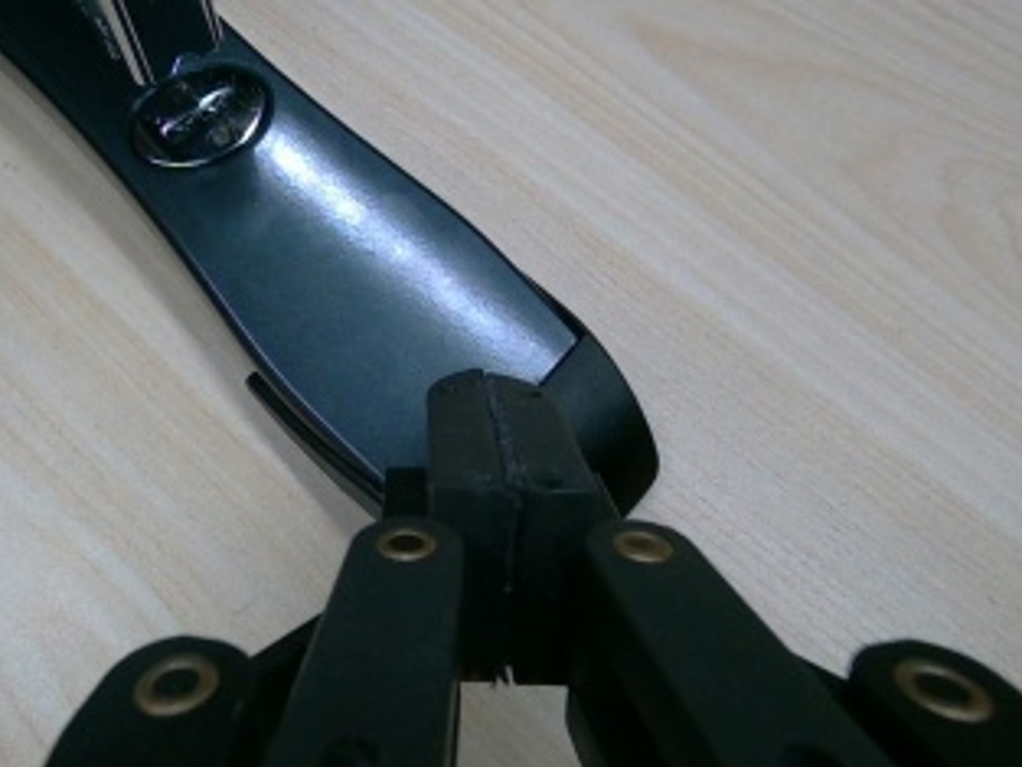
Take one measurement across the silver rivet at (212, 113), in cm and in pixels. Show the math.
Actual size ≈ 2.6 cm
Edge pixels: (136, 134), (268, 98)
Size in the image = √((268 − 136)² + (134 − 98)²) = 137 px
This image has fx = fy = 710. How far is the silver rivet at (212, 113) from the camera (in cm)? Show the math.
Depth = focal length × actual size ÷ size in the image = 710 × 2.6 ÷ 137 = 13.5 cm
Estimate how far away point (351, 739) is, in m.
0.05
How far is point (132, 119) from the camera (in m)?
0.14
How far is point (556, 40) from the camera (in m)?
0.17
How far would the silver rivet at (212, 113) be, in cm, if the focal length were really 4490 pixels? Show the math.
Depth = focal length × actual size ÷ size in the image = 4490 × 2.6 ÷ 137 = 85.2 cm
